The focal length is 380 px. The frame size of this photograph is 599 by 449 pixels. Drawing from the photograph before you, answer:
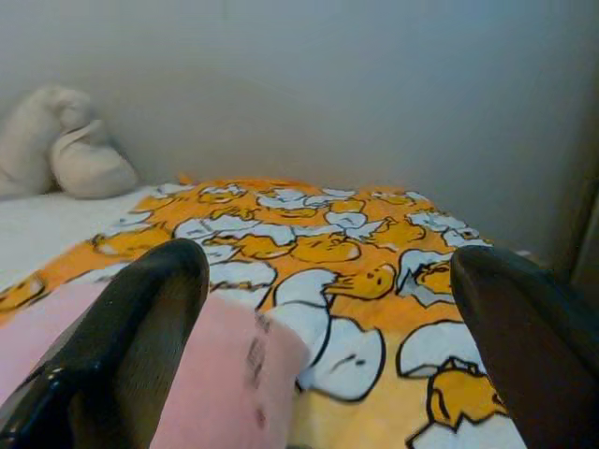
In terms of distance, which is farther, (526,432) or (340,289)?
(340,289)

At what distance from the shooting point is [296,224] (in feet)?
2.77

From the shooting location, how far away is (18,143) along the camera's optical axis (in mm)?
1004

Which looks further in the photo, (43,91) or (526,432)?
(43,91)

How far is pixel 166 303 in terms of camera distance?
7.6cm

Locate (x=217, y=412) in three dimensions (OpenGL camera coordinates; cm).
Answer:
(-4.4, -10.5, -20.8)

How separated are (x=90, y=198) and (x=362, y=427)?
0.95 m

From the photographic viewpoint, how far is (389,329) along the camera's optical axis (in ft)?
1.53

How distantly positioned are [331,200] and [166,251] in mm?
964

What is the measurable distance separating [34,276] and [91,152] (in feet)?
1.81

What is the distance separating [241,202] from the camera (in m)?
0.99

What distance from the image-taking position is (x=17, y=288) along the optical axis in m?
0.56

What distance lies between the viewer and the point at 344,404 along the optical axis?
1.152ft

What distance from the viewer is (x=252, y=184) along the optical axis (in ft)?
3.77

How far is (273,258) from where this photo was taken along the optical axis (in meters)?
0.67

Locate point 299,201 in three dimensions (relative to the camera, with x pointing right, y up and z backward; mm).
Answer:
(5, 50, -1024)

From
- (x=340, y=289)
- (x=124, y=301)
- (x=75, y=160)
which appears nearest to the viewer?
(x=124, y=301)

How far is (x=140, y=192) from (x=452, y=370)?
3.087ft

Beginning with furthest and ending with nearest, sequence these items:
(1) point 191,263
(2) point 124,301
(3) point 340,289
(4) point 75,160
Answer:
(4) point 75,160
(3) point 340,289
(1) point 191,263
(2) point 124,301

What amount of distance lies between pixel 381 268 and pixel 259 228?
297 millimetres

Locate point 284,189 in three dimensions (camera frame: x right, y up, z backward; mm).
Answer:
(-38, 91, -1130)

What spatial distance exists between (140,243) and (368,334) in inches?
18.72

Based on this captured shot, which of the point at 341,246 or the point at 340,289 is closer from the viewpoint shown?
the point at 340,289
